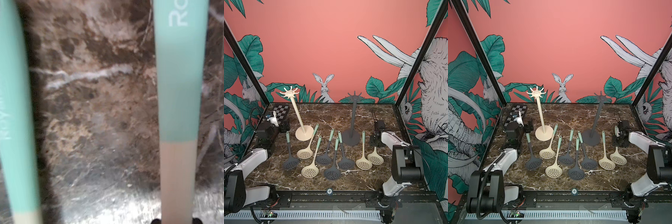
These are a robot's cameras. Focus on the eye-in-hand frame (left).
For this photo, is the point at <216, 70> or the point at <122, 160> closer to the camera? point at <216, 70>
From where the camera is, is the point at <215, 173> the more distant one compared to the point at <50, 138>? no
Give me the depth of the point at <86, 186>. (Unit: inches) Roughly is fine. 5
what is distance between the point at <89, 25> and the point at <140, 150>
(Unit: inches) Roughly is fine. 3
camera to the point at <140, 150> distance pls
(Unit: inches) Roughly is fine. 5
dist the point at <122, 160> to the point at <216, 70>, in inches? Roughly is fine. 3
If I drew a straight line from the point at <215, 173> to the point at <86, 186>, how long would it be, in inches? Roughly is fine. 3
